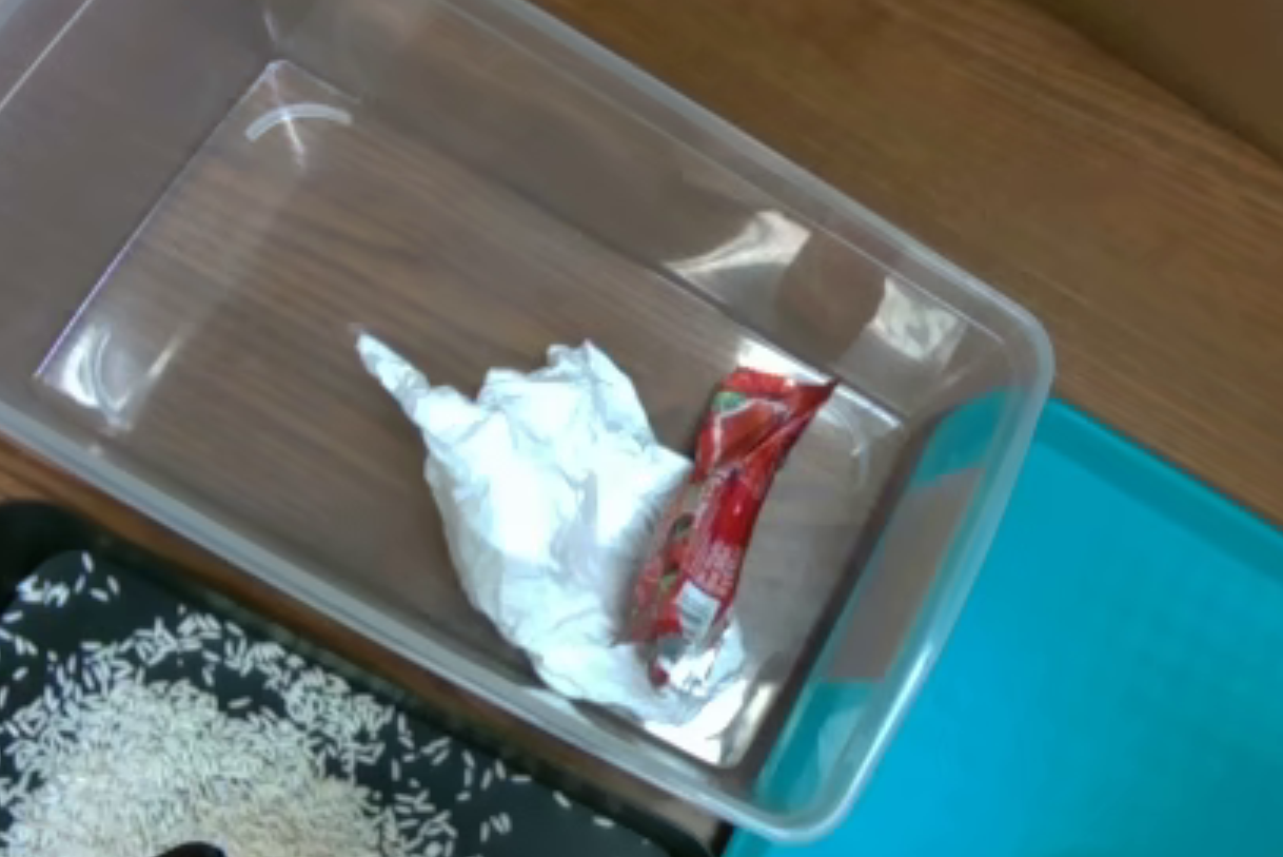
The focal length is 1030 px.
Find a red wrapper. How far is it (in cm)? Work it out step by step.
Pixel: (766, 406)
Opposite edges: (670, 501), (751, 537)
Size in the image = √((751 - 670)² + (537 - 501)²) = 89 px
Real size ≈ 3.1 cm
Distance = focal length × real size / size in the image = 1030 × 3.1 / 89 = 35.9 cm
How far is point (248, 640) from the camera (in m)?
0.356
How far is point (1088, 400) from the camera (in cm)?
44.3
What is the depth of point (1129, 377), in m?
0.449
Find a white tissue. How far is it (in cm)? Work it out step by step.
Pixel: (554, 475)
Opposite edges: (463, 579), (682, 481)
Size in the image = √((682 - 463)² + (579 - 481)²) = 240 px
Real size ≈ 8.4 cm
Distance = focal length × real size / size in the image = 1030 × 8.4 / 240 = 36.0 cm
